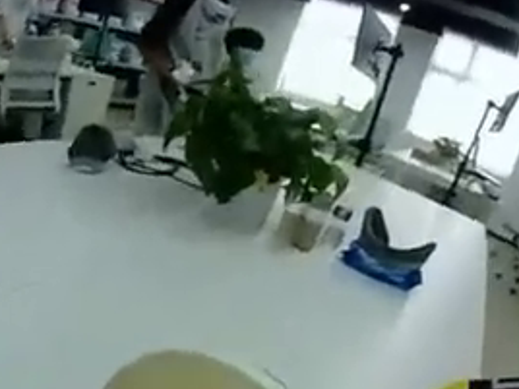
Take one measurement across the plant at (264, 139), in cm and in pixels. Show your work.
True size: about 22.2 cm
Edge pixels: (234, 197), (286, 101)
Size in the image = sqrt((286 - 234)^2 + (197 - 101)^2) = 109 px
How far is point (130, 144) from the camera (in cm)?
108.4
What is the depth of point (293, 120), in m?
0.794
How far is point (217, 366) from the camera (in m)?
0.124
